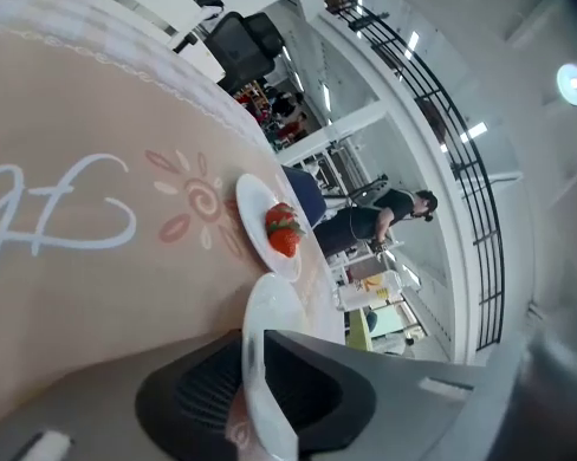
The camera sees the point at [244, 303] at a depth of 128 millimeters.
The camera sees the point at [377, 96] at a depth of 2438 millimeters.
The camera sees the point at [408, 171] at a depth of 2821 millimeters.
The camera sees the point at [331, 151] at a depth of 3020 millimeters.
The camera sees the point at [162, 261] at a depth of 78 millimeters.
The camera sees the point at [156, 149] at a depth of 103 millimeters.
